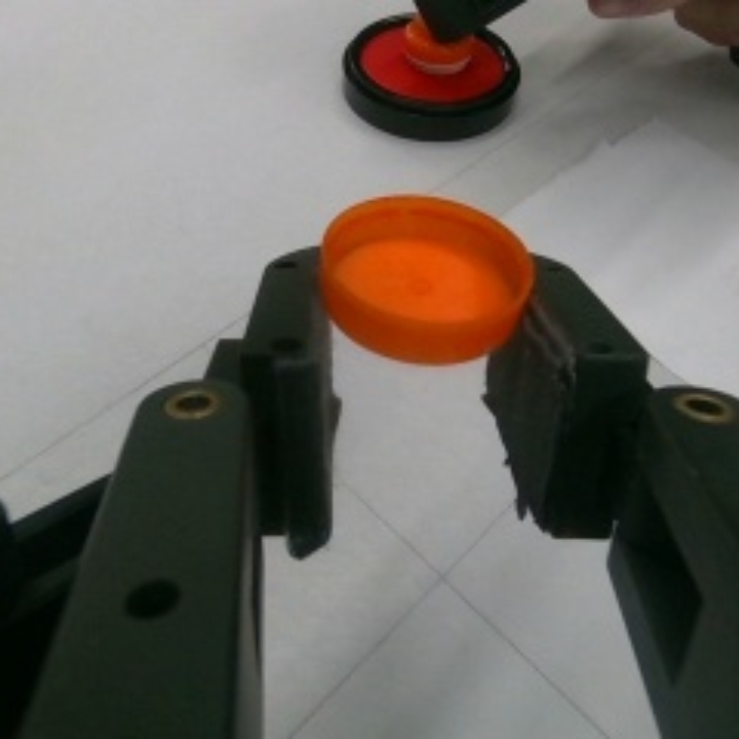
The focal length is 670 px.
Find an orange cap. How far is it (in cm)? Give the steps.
Position in the image: (426, 269)
Endpoints: (321, 280), (531, 280)
Apparent size = 531 − 321 = 210 px
Real size ≈ 3.3 cm
Distance from the camera = focal length × real size ÷ apparent size = 670 × 3.3 ÷ 210 = 10.5 cm
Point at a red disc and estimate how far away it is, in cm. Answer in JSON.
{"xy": [435, 87], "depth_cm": 25.0}
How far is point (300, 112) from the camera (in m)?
0.257
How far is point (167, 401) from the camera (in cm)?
8.0
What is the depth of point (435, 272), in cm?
11.2
